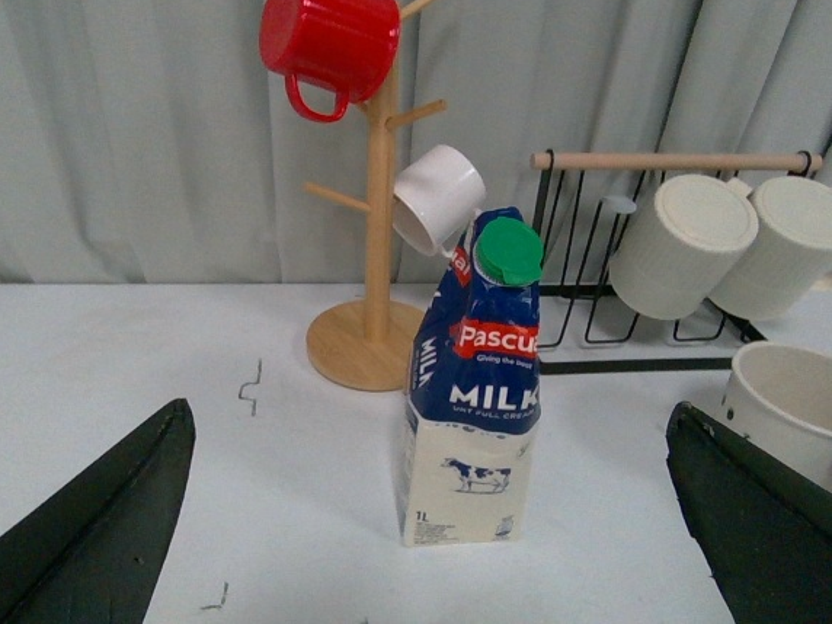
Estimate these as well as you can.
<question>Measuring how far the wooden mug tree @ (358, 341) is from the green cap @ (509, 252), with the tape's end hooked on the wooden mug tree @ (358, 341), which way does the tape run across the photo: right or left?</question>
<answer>right</answer>
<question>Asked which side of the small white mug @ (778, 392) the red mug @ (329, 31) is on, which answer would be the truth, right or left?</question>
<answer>left</answer>
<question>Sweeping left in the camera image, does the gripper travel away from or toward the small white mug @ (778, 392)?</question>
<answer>away from</answer>
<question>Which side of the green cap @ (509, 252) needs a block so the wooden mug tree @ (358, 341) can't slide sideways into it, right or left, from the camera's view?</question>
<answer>left</answer>
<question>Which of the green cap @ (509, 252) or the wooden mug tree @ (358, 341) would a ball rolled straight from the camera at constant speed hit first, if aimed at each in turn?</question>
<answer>the green cap</answer>
